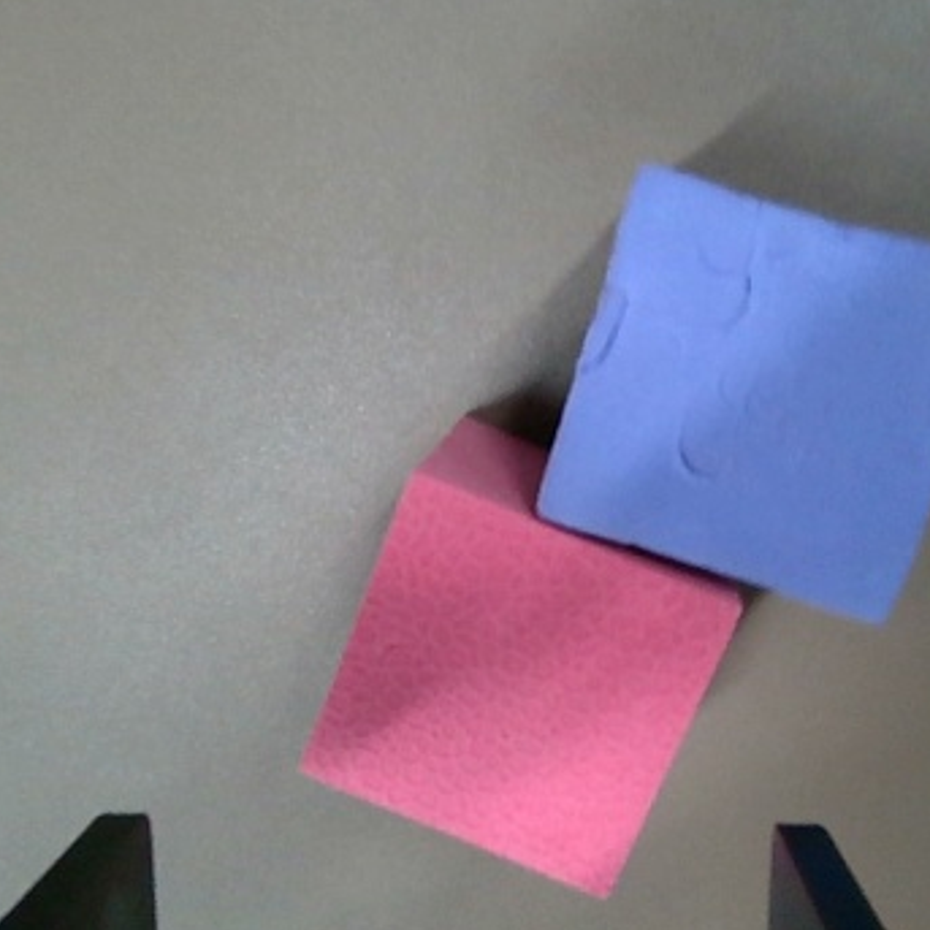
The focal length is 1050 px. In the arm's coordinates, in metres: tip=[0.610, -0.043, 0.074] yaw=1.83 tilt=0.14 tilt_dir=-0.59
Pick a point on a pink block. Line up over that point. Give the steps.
Pink block: pixel (530, 665)
Spot straight below the gripper: (483, 812)
Gap right in the image ≈ 0.009 m
Gap up in the image ≈ 0.028 m
Image right, in the arm's axes = (cos(yaw), sin(yaw)) = (cos(1.83), sin(1.83)) = (-0.256, 0.967)
Image up, in the arm's axes = (-sin(yaw), cos(yaw)) = (-0.967, -0.256)
Move = gap right · image right + gap up · image up = 0.009 · (-0.256, 0.967) + 0.028 · (-0.967, -0.256) = (-0.029, 0.002) m
New position = tip + move = (0.610, -0.043) + (-0.029, 0.002) = (0.581, -0.041) m
Distance to move = √((-0.029)² + 0.002²) = 0.029 m
Already lined up (within 0.02 m)? 0.029 ≥ 0.02, so no
